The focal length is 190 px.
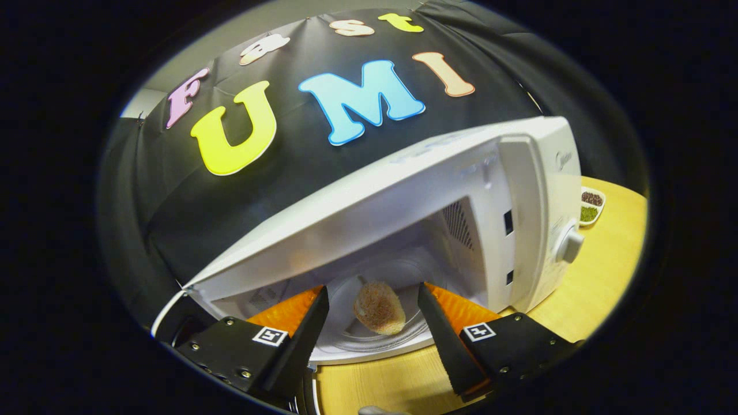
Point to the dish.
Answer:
[590, 205]

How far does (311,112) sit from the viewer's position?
45.6 cm

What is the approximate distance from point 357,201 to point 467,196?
0.068 m

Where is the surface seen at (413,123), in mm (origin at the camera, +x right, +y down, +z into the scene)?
(136, -314, 505)

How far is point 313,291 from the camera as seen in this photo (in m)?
0.132

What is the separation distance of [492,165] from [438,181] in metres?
0.045

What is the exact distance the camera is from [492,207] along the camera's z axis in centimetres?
10.7

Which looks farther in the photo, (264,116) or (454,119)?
(454,119)

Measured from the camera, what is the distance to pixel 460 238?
158 millimetres

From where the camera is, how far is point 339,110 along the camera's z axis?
1.539 feet

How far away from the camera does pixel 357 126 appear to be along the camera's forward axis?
0.487 metres

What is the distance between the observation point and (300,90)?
0.432m

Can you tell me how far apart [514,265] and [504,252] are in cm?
2.7

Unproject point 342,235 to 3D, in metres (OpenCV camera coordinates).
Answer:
(-0.014, 0.014, 0.095)

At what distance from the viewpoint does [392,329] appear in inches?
7.68

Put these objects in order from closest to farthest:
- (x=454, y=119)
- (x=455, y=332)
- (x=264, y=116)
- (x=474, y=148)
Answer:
(x=455, y=332)
(x=474, y=148)
(x=264, y=116)
(x=454, y=119)

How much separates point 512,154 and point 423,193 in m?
0.073

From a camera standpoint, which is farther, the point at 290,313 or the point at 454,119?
the point at 454,119
